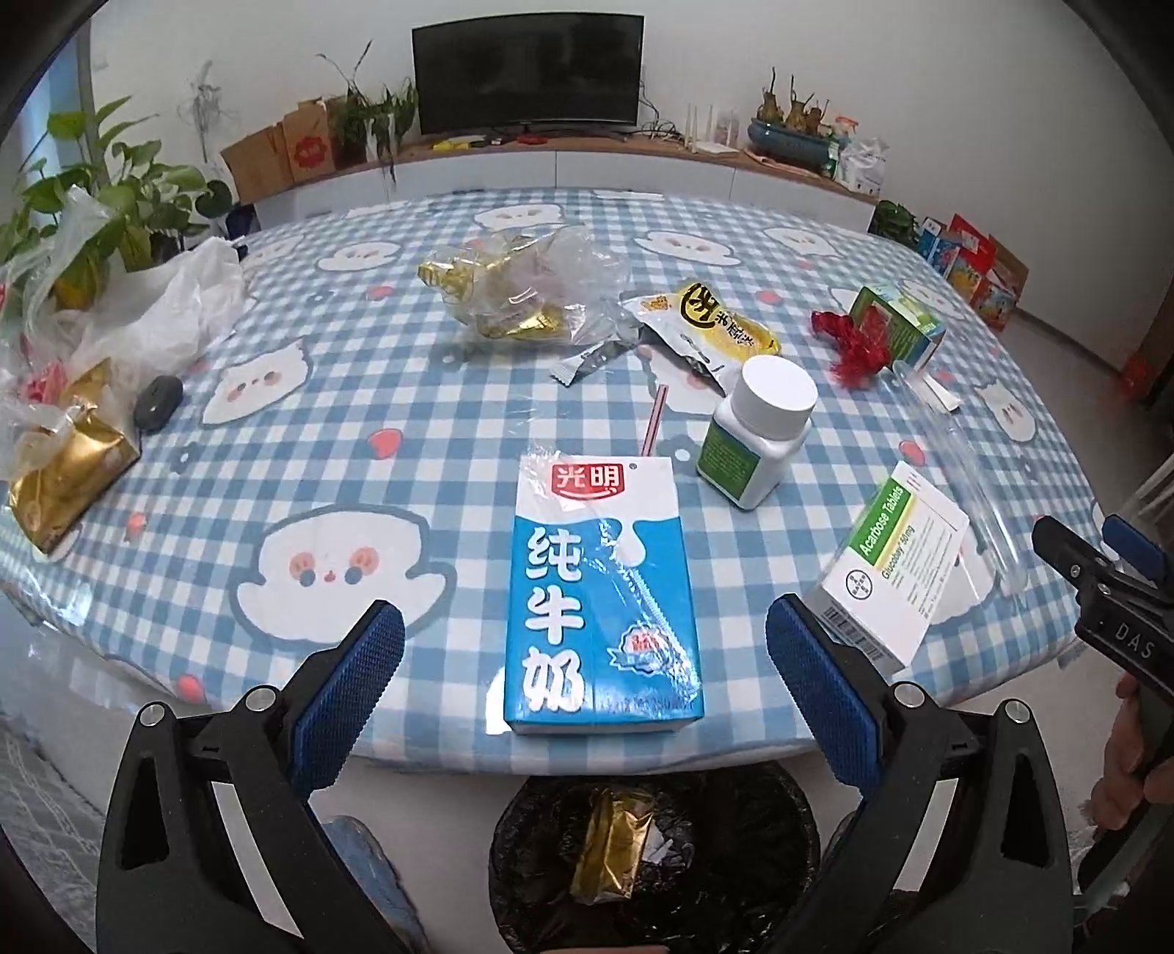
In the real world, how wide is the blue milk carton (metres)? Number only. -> 0.065
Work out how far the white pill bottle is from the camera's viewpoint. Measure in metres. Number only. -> 0.189
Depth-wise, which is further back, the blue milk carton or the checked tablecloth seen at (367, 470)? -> checked tablecloth
